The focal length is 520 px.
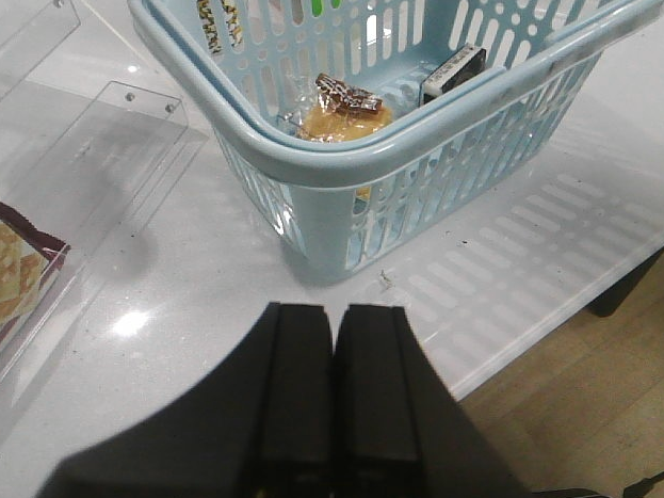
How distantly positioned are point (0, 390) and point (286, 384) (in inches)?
14.81

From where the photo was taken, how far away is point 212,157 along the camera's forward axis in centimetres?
49.1

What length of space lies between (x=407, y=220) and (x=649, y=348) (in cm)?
104.5

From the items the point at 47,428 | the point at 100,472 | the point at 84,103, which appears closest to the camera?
the point at 100,472

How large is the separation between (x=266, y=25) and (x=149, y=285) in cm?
22.7

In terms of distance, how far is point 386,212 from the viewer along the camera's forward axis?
1.155ft

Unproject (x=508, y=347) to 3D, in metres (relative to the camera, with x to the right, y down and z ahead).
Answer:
(0.129, 0.071, 0.386)

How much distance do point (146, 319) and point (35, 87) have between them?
12.34 inches

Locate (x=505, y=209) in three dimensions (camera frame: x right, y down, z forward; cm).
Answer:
(15.0, -3.4, 45.0)

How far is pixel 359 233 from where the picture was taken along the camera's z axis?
353 mm

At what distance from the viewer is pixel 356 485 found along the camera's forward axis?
0.234 feet

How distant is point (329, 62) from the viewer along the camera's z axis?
476mm

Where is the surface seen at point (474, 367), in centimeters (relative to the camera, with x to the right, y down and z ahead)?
(10.2, 8.4, 37.9)

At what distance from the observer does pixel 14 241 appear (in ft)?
1.235

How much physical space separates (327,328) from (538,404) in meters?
1.146

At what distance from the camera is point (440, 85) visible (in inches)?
17.35

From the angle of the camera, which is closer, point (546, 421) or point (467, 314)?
point (467, 314)

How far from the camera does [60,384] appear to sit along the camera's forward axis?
0.379 m

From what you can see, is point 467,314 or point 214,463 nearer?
point 214,463

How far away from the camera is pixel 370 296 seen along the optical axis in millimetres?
410

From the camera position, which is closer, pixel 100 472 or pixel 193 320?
pixel 100 472

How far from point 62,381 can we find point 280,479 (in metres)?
0.364

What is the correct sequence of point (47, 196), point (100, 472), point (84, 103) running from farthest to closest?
1. point (84, 103)
2. point (47, 196)
3. point (100, 472)
